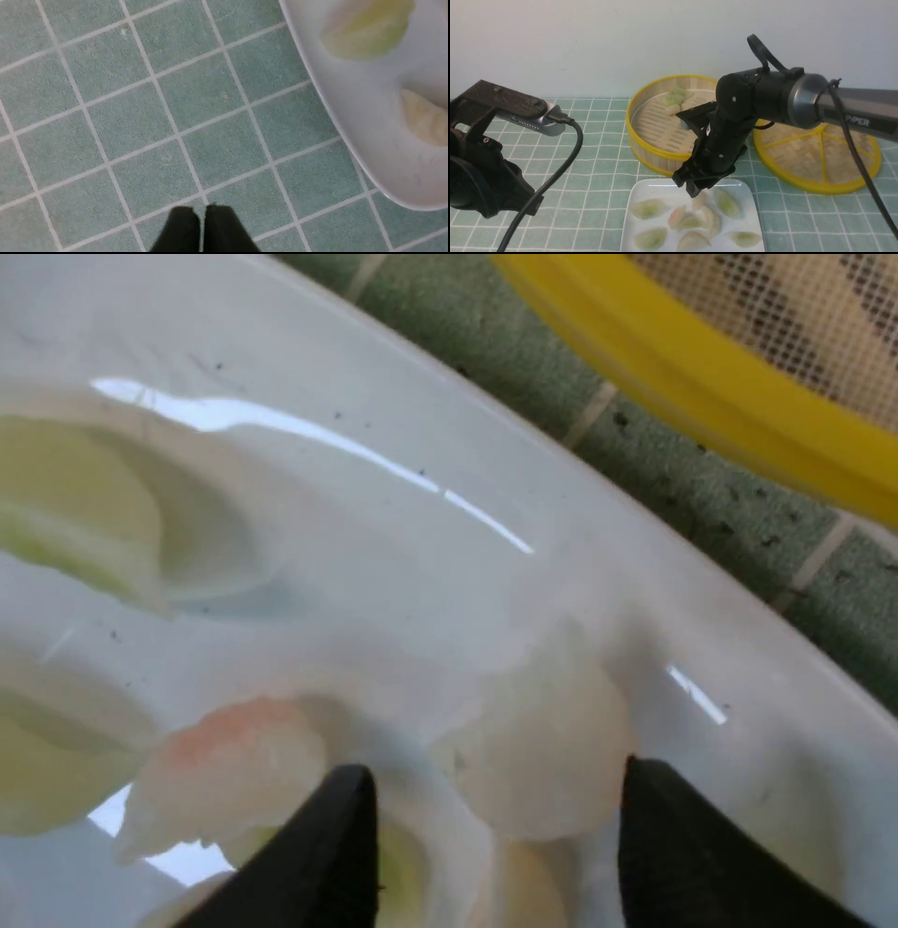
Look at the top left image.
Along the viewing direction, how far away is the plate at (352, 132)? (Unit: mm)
307
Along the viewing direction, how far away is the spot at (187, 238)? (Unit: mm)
97
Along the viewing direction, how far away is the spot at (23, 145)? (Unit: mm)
312
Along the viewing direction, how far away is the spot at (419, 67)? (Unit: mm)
313
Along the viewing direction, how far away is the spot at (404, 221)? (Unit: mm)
331
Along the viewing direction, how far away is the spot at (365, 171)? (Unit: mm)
306
